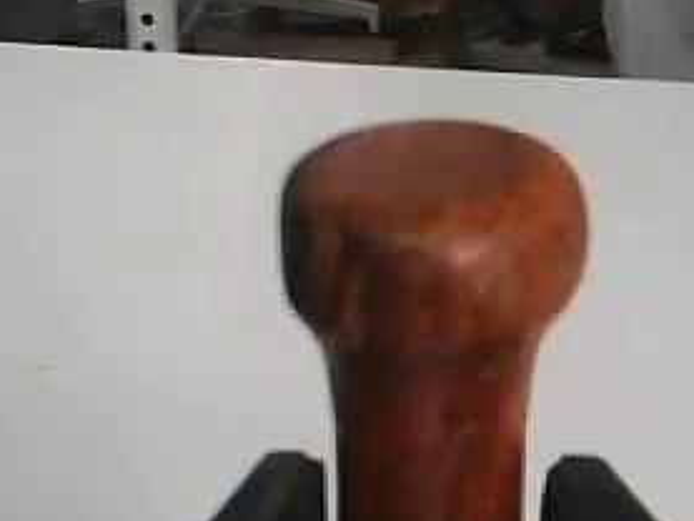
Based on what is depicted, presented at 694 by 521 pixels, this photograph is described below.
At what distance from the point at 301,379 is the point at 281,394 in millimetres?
15

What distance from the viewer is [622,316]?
0.605 meters

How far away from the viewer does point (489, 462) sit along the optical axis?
0.350 feet

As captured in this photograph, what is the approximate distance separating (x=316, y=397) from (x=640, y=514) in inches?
18.23

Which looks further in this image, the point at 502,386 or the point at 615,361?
the point at 615,361

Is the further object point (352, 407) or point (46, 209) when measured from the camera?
point (46, 209)

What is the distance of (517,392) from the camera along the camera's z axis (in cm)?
10.7

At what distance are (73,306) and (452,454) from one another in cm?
53.6

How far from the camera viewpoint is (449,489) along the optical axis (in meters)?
0.106

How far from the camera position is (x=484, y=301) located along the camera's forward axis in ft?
0.321

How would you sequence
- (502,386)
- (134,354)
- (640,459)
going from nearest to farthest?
(502,386) → (640,459) → (134,354)

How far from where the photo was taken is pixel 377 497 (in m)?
0.107

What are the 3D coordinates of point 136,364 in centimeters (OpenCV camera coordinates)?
(-9.8, 4.8, 58.2)

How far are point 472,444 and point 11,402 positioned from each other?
0.477 metres

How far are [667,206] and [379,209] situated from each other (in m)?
0.636

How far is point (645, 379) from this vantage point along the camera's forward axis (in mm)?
562

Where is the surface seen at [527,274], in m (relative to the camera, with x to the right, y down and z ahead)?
(0.015, 0.001, 0.099)

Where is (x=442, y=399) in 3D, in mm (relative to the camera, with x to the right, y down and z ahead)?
(8, 12, 103)

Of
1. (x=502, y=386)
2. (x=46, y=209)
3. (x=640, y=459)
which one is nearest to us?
(x=502, y=386)

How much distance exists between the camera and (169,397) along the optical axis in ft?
1.835

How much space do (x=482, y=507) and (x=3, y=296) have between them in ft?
1.803

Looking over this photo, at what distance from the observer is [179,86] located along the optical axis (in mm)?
857
